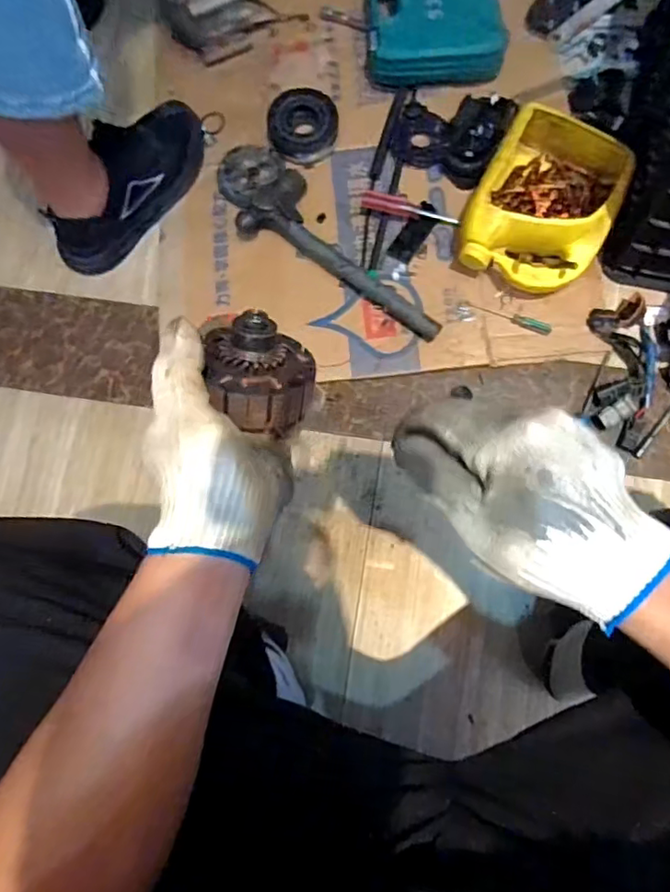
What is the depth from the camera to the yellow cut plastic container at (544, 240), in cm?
79.1
